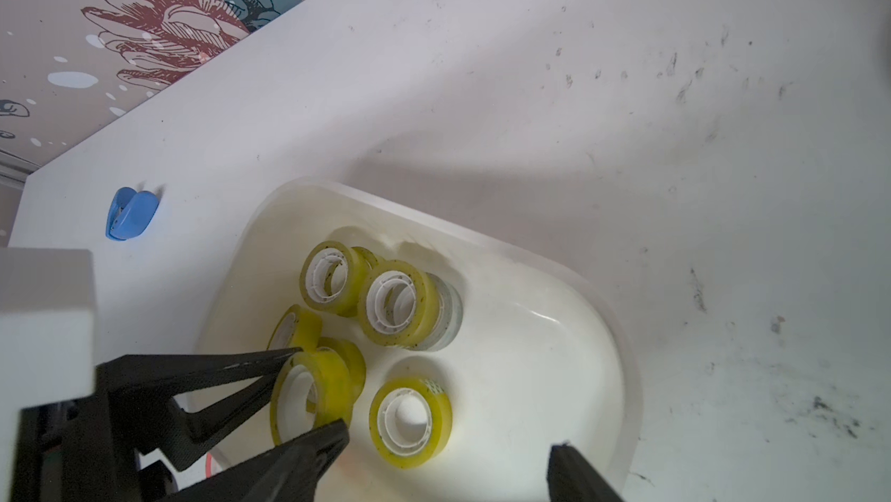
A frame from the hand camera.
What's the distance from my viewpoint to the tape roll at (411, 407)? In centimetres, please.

23.3 cm.

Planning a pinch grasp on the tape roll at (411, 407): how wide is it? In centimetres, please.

5.2 cm.

